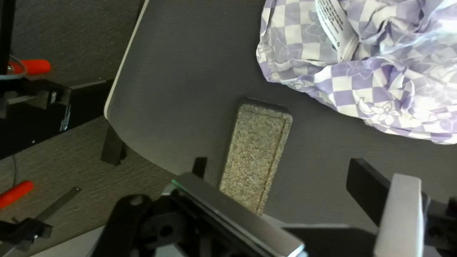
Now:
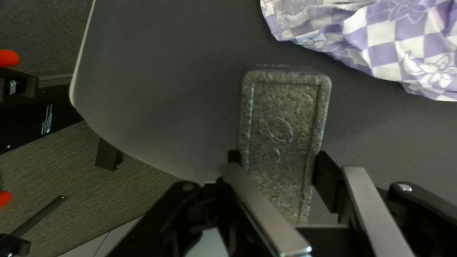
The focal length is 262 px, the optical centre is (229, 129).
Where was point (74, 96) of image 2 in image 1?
[108, 109]
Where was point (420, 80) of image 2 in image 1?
[371, 118]
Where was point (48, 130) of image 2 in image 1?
[65, 128]
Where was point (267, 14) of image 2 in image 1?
[260, 61]
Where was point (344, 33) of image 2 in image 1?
[315, 82]
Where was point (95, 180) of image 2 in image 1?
[99, 173]
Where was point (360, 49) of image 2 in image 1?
[327, 93]
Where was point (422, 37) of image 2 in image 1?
[371, 88]
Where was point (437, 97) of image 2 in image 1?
[385, 131]
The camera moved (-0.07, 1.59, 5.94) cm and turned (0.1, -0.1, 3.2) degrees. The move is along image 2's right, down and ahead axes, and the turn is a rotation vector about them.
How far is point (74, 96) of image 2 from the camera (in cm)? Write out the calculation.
Same point in image 1: (108, 109)
Lens distortion: small
With the camera's turn undone = (108, 109) rotated by (-0.1, 0.1, -3.2) degrees = (108, 116)
Parallax in x = 108 - 74 = 34 px
Pixels from centre = 108 - 229 = -121 px
Depth = (focal length * move right - pixels from centre * move ahead) / parallax = (262 * (-0.07) - (-121) * 5.94) / 34 = (-18.34 - (-718.74)) / 34 = 700.4 / 34 = 20.6 cm
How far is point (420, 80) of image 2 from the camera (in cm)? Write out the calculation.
Same point in image 1: (371, 118)
Lens distortion: small
With the camera's turn undone = (371, 118) rotated by (-0.1, 0.1, -3.2) degrees = (371, 111)
Parallax in x = 371 - 420 = -49 px
Pixels from centre = 371 - 229 = 142 px
Depth = (focal length * move right - pixels from centre * move ahead) / parallax = (262 * (-0.07) - 142 * 5.94) / (-49) = (-18.34 - 843.48) / (-49) = -861.82 / (-49) = 17.6 cm
